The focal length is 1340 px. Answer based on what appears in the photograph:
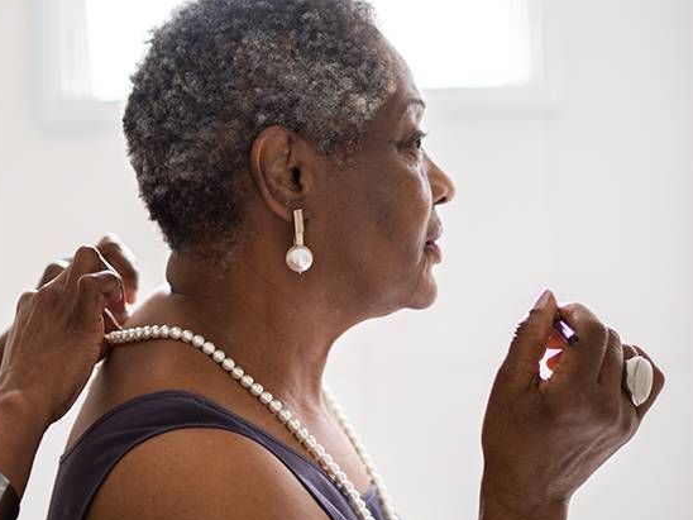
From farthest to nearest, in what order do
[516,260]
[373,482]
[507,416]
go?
[516,260]
[373,482]
[507,416]

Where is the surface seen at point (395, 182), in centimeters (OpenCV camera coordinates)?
(5, -8, 140)

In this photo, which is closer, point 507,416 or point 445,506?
point 507,416

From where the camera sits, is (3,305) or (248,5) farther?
(3,305)

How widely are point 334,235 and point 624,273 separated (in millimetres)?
1543

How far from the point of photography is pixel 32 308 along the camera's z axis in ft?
4.19

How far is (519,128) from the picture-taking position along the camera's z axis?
2826 mm

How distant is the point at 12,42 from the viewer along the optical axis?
2.87m

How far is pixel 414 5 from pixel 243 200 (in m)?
1.64

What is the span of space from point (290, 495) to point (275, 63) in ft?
1.45

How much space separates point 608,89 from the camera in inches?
111

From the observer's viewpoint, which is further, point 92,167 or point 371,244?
point 92,167

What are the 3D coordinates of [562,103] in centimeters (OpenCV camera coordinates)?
(44, -32, 282)

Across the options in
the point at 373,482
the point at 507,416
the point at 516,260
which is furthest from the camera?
the point at 516,260

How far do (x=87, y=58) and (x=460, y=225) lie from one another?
0.89 metres

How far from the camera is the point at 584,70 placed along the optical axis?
283 centimetres

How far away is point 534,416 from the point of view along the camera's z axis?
1.19m

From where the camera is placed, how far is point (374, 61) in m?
1.39

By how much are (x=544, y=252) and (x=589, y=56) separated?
41 centimetres

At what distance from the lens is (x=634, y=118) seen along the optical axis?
2825 mm

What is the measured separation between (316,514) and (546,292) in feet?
1.04

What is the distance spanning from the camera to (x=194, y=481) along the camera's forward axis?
1.12m

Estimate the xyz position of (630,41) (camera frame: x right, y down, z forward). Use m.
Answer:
(0.58, -0.45, 2.82)
